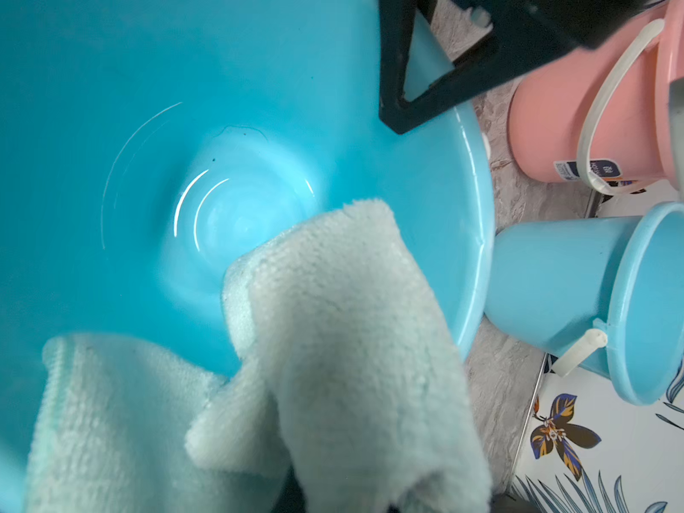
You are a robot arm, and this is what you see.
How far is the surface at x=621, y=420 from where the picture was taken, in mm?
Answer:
Around 505mm
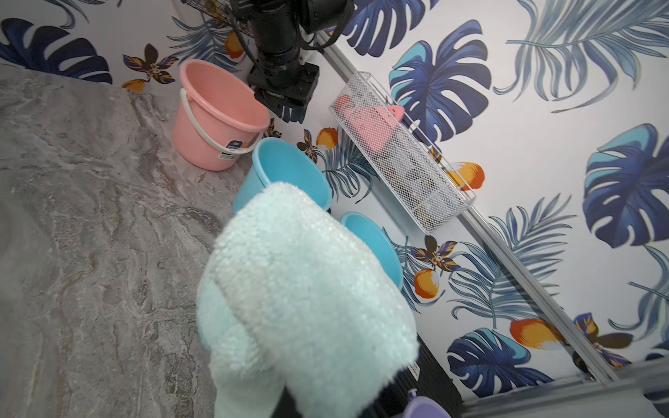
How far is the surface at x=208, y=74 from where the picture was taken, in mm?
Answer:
Around 592mm
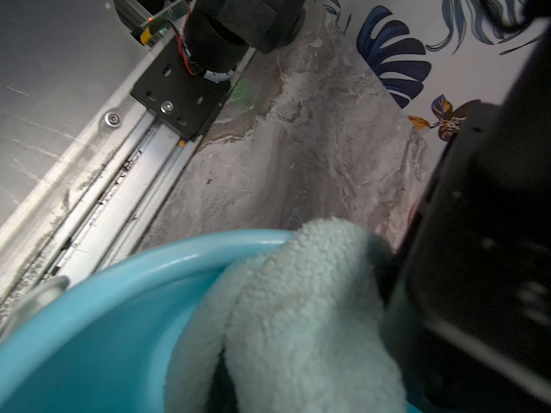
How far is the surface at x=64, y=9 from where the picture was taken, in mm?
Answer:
Around 232mm
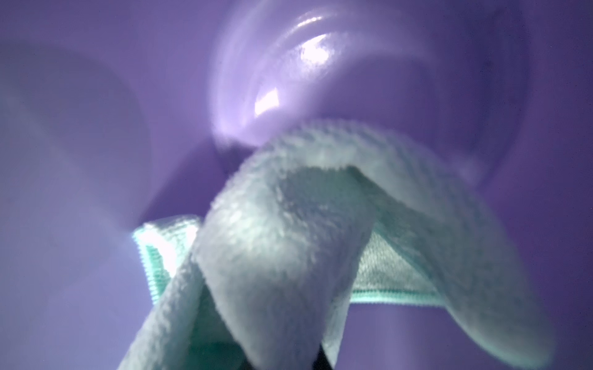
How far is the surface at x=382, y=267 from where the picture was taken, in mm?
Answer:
Around 122mm
